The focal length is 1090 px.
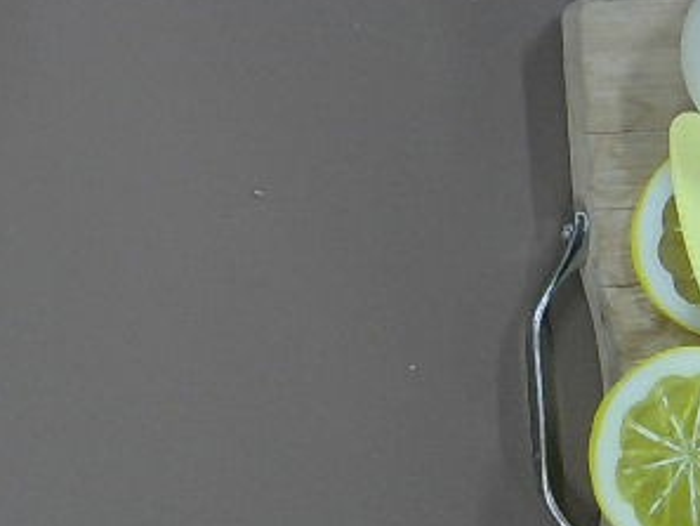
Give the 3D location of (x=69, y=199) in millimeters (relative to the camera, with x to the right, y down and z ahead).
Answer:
(-83, -19, 317)

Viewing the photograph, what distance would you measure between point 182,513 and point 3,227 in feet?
0.33

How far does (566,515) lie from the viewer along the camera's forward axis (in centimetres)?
33.9

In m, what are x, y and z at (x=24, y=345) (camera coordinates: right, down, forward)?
(-0.095, 0.025, 0.315)

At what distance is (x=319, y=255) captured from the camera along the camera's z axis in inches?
12.96

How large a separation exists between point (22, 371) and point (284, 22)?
13.0 centimetres

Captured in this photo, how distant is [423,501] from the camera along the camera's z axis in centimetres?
33.4

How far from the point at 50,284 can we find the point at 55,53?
6.9cm

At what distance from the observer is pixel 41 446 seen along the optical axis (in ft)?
1.03

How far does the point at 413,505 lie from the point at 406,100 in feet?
0.40

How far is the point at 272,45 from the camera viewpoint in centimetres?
32.7

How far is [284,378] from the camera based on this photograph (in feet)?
1.07

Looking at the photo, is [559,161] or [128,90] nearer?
[128,90]

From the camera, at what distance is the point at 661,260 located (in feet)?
1.07

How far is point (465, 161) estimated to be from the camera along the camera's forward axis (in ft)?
1.10

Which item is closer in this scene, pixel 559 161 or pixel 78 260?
pixel 78 260

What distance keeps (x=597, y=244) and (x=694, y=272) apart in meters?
0.03

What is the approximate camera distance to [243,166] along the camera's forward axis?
12.82 inches

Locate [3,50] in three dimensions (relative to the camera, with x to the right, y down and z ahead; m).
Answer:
(-0.103, -0.063, 0.314)

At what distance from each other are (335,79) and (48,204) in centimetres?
9.4
